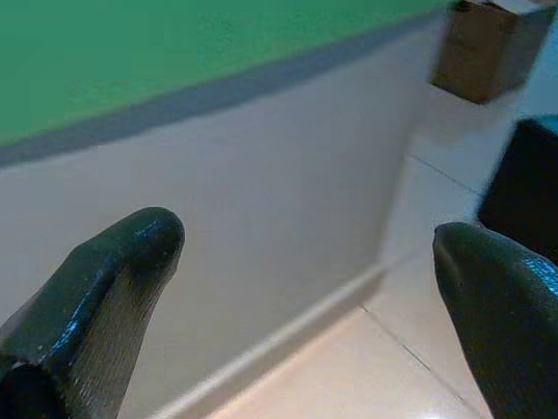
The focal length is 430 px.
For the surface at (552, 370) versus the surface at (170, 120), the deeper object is the surface at (170, 120).
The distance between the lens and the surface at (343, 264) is 0.82m.
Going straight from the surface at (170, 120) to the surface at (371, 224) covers 0.50m.
